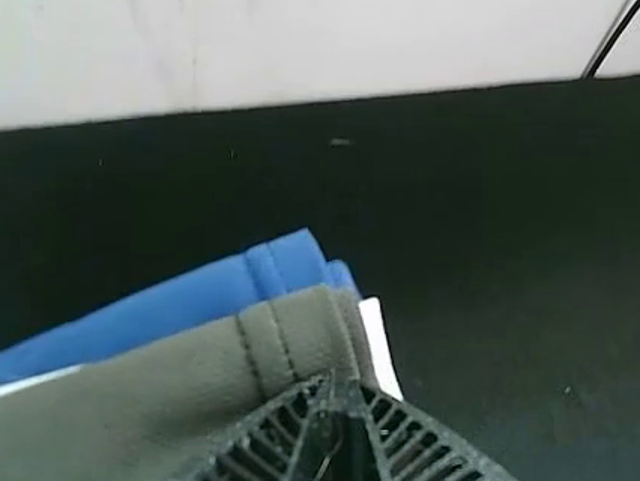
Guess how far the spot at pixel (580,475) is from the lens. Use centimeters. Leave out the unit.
19.2
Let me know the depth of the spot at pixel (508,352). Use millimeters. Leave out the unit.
218
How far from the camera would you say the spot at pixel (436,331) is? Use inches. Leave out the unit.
8.7
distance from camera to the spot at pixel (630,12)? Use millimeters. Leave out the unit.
341
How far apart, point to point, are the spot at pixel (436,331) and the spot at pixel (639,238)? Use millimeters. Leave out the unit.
98
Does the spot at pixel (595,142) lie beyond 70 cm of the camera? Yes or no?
No.
